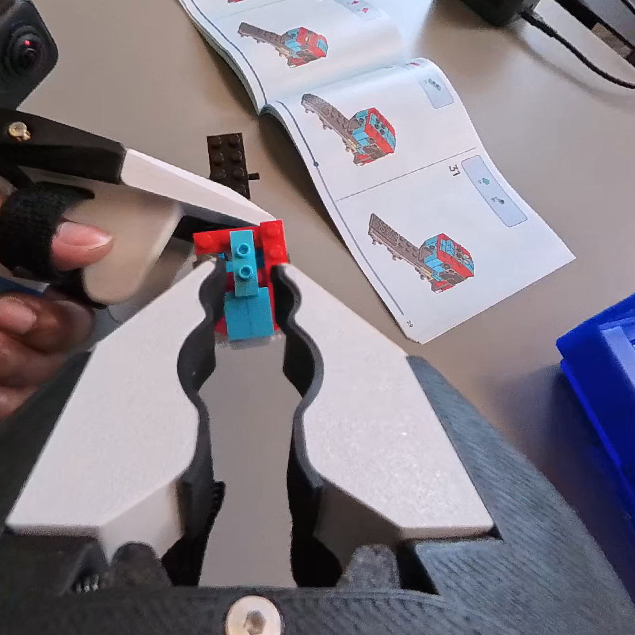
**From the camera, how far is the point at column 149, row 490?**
It's roughly 6.6 cm from the lens.

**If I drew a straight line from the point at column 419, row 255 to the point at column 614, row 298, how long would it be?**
roughly 12.2 cm

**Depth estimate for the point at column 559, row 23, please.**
Maybe 42.0 cm.

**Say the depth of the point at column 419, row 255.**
The depth is 29.4 cm.

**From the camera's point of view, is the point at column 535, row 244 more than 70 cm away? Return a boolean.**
false

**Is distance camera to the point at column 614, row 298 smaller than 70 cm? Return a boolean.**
true

